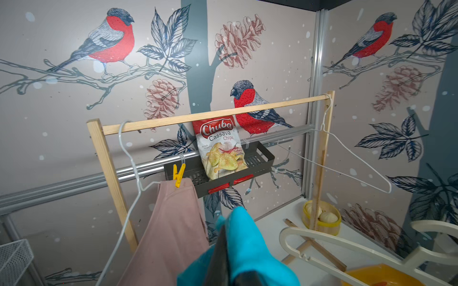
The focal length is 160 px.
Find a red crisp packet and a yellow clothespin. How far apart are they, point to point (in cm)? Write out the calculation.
Red crisp packet: at (221, 152), depth ≈ 56.7 cm
Yellow clothespin: at (177, 175), depth ≈ 38.6 cm
Gap across the image ≈ 10.7 cm
Depth gap = 56.7 − 38.6 = 18.1 cm
Distance = √(gap across the image² + depth gap²) = √(10.7² + 18.1²) = 21.0 cm
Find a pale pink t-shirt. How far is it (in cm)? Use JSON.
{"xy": [174, 242], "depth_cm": 33.2}
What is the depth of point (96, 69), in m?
0.449
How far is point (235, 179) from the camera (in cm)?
56.4
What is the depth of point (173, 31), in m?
0.521
